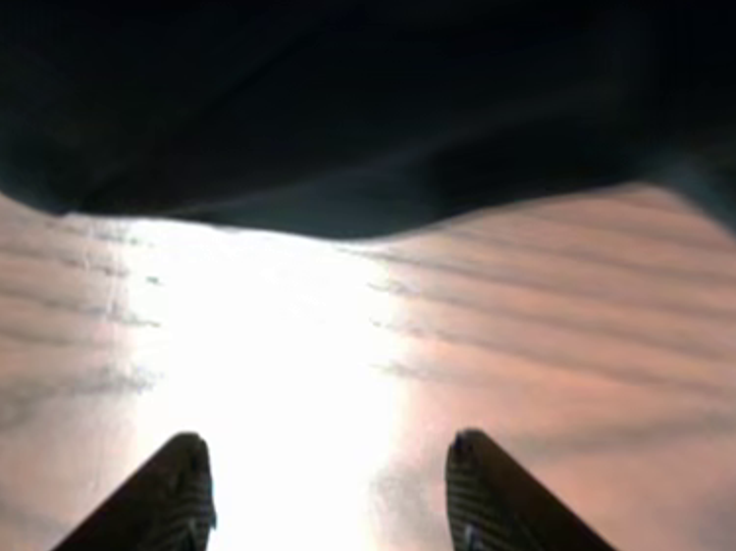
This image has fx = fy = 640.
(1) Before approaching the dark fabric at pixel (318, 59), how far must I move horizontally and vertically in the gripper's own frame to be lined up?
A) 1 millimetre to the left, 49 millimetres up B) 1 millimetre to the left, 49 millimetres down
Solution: A
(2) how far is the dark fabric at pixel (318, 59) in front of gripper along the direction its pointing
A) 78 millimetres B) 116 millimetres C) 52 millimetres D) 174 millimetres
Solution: C
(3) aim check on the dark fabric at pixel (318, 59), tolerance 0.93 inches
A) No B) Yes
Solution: A
